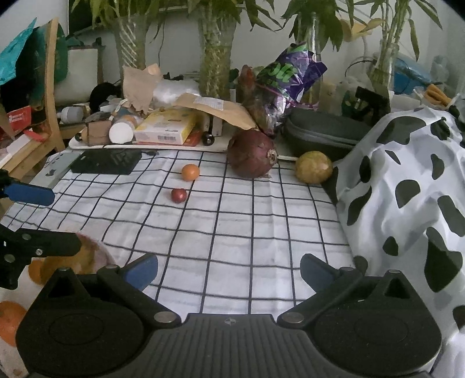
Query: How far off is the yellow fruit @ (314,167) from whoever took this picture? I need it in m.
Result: Approximately 0.321 m.
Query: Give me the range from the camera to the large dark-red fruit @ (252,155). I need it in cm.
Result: It's roughly 31.2 cm from the lens.
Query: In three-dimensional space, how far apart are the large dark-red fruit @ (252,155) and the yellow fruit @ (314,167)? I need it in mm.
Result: My estimate is 100 mm.
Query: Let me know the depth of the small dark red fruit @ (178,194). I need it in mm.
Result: Somewhere near 297 mm.
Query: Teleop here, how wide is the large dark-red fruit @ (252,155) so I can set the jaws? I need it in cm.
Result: 7.5 cm wide.
